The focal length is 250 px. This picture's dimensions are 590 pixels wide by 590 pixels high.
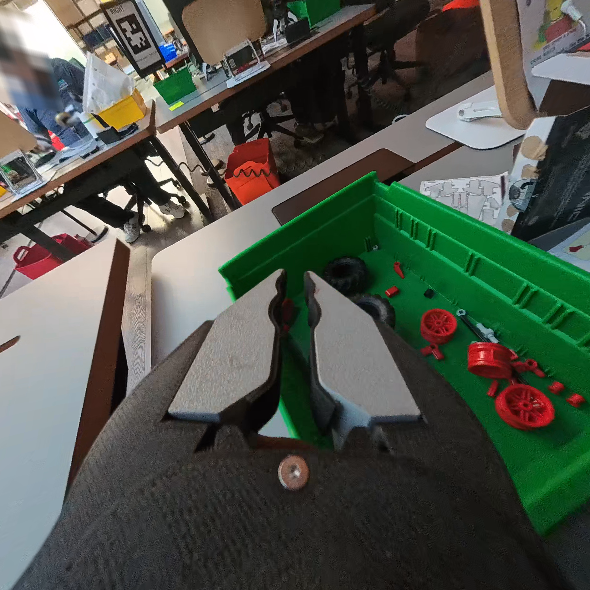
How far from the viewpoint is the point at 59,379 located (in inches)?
11.59

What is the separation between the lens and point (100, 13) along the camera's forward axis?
4179mm

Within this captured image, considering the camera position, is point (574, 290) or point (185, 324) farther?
point (185, 324)

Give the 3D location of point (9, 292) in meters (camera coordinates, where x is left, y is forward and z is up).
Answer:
(2.689, 2.390, 0.020)

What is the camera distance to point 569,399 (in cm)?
19.5

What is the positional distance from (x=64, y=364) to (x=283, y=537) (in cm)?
38.7

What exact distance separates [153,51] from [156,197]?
0.894 m

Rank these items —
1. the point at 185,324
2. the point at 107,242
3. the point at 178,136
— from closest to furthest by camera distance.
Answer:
1. the point at 185,324
2. the point at 107,242
3. the point at 178,136

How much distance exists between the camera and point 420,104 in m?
1.807

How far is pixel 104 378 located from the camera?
298 mm

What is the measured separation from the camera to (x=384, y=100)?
203.6 cm

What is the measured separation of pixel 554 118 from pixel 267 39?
6.489ft

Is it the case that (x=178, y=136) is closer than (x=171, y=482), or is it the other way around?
(x=171, y=482)

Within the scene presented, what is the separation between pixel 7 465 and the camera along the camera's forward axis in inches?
9.71

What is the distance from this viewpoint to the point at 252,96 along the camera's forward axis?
54.07 inches

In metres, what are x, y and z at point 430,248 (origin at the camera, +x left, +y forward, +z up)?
(-0.142, 0.262, 0.048)

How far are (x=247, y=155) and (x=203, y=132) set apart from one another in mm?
559

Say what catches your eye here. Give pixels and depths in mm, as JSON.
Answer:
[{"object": "sticker sheet", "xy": [464, 198], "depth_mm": 359}, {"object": "green bin", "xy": [321, 236], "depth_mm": 312}, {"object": "red bag", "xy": [253, 172], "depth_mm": 1591}, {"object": "black axle", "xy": [473, 326], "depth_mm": 250}]
